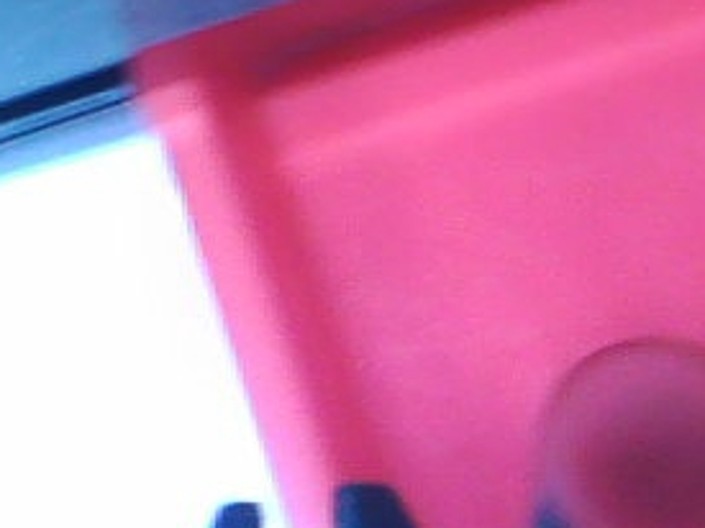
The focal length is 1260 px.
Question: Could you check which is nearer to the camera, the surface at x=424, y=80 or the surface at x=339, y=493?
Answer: The surface at x=339, y=493.

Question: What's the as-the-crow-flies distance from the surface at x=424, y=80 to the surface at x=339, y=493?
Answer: 19.3 centimeters.

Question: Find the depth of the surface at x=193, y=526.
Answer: 27.9 centimeters.

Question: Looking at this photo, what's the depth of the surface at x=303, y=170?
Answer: 29.4 centimeters.

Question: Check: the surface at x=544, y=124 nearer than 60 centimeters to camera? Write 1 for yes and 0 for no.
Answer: 1

